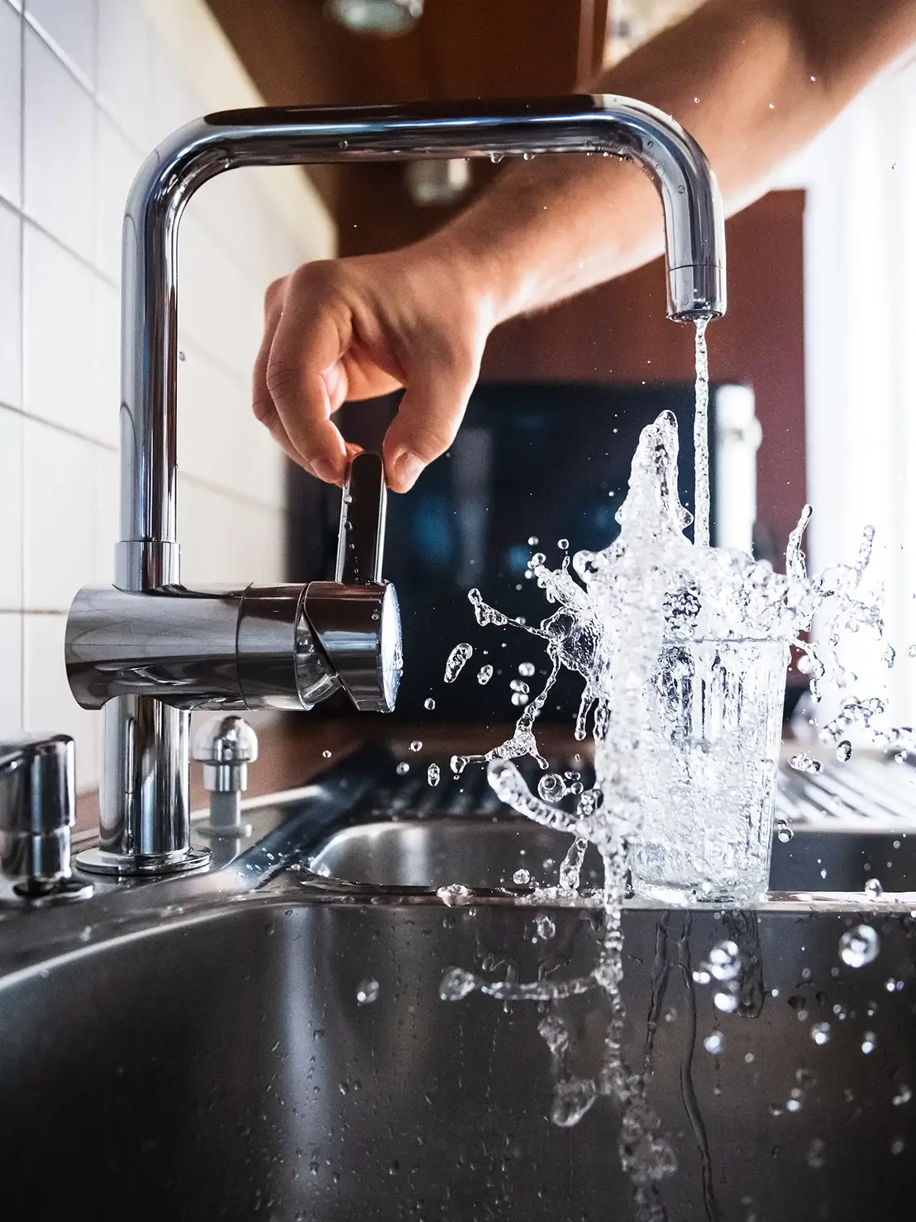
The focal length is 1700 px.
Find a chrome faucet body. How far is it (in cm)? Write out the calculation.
Location: (147, 554)
Opposite edges: (97, 866), (501, 102)
Apparent size = sqrt((501 - 97)**2 + (866 - 102)**2) = 864 px
Actual size ~ 37.4 cm
Distance from the camera = focal length * actual size / apparent size = 1700 * 37.4 / 864 = 73.6 cm
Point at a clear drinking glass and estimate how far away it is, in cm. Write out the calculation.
Location: (710, 770)
Opposite edges: (695, 899), (724, 641)
Apparent size = sqrt((724 - 695)**2 + (899 - 641)**2) = 260 px
Actual size ~ 11.6 cm
Distance from the camera = focal length * actual size / apparent size = 1700 * 11.6 / 260 = 75.8 cm
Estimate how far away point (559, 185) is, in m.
1.01
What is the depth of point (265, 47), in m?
1.03
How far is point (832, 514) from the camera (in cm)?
104.3
